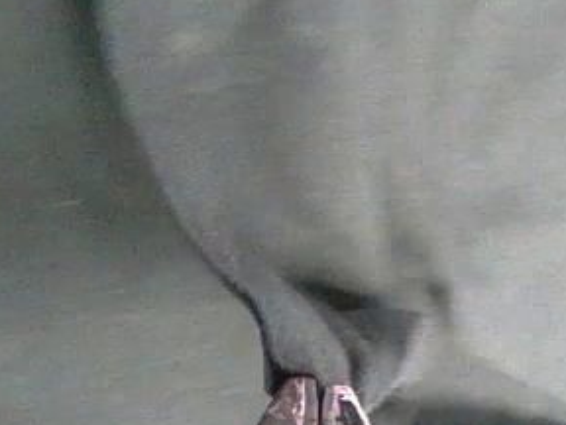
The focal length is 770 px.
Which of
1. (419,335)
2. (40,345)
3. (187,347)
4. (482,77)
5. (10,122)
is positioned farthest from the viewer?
(419,335)

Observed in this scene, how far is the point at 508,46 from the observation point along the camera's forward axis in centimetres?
21.3

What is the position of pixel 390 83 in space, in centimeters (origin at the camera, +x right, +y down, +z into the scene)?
(2.7, -3.1, 19.1)

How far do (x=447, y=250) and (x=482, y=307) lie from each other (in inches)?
1.59

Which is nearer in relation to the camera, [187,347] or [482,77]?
[187,347]

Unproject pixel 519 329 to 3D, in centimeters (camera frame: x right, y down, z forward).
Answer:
(9.1, 4.5, 28.7)

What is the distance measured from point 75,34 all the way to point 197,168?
0.128 ft

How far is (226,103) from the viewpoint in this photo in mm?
162

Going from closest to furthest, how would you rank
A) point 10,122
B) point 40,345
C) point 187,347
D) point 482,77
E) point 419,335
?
point 10,122 → point 40,345 → point 187,347 → point 482,77 → point 419,335

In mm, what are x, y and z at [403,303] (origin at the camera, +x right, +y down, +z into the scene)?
(37, 28, 228)

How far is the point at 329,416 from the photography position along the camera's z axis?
117mm

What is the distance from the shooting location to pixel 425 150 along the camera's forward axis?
210 millimetres

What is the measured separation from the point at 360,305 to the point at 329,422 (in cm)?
10.7

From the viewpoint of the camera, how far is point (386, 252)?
21.4 cm

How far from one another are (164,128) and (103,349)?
5.0cm

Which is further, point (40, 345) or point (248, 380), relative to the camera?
point (248, 380)

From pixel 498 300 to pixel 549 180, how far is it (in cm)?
4.5

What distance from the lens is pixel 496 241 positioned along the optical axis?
24.9 cm

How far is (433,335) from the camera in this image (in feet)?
0.809

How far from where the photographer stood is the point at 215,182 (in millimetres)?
169

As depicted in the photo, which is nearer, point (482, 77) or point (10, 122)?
point (10, 122)

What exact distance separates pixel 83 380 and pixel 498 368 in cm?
18.0

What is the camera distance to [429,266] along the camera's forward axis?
22.9 cm
